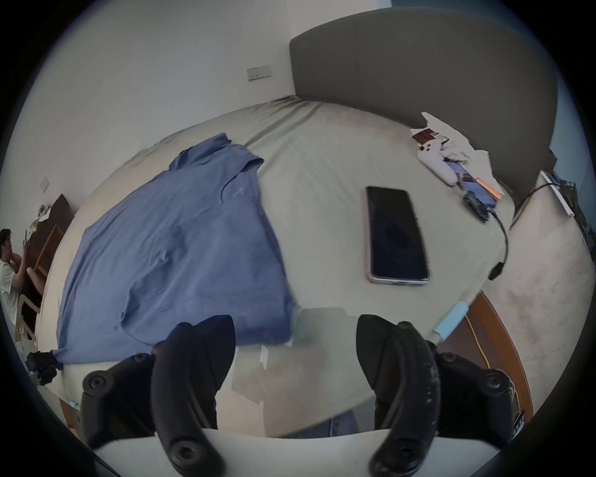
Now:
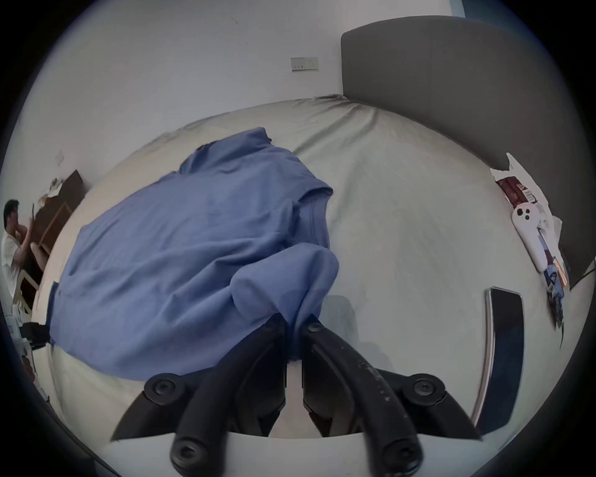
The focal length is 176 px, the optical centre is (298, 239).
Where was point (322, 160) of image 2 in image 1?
[261, 147]
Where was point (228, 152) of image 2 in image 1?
[202, 152]
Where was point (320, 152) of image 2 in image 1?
[262, 142]
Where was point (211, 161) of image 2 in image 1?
[191, 159]
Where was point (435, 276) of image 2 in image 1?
[321, 185]
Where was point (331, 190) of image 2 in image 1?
[264, 160]
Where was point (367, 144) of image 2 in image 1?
[297, 131]
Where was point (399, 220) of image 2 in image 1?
[303, 165]
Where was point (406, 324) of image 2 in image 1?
[298, 205]
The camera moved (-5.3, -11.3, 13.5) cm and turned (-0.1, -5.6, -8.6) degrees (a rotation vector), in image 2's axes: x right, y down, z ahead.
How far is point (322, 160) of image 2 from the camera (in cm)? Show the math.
In image 1: (261, 147)
Lens distortion: too large to triangulate
Depth by eye ≈ 27.1 cm
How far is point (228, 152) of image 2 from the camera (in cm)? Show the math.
In image 1: (202, 152)
Lens distortion: too large to triangulate
Depth by eye ≈ 30.0 cm
